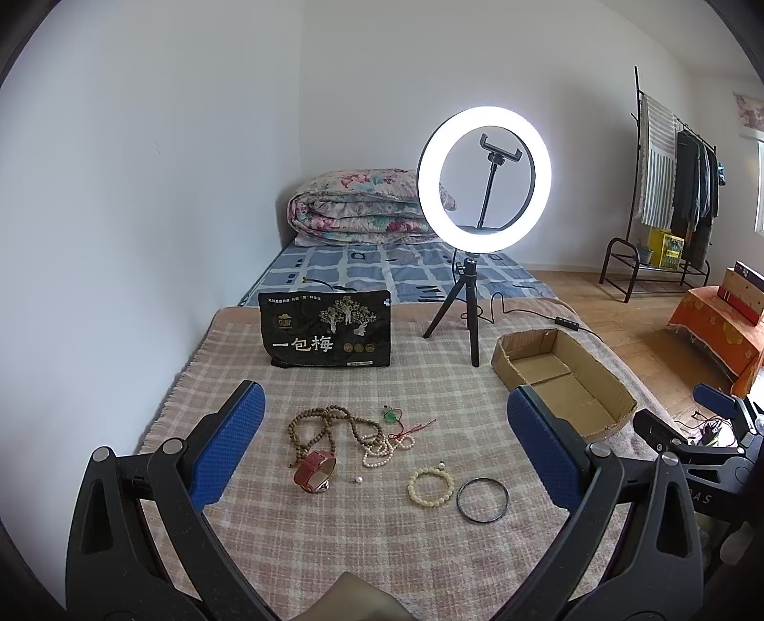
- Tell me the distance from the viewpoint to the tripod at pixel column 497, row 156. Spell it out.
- forty centimetres
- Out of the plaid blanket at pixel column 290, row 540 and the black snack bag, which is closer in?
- the plaid blanket
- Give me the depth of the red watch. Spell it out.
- thirty centimetres
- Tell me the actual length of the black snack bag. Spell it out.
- twenty-three centimetres
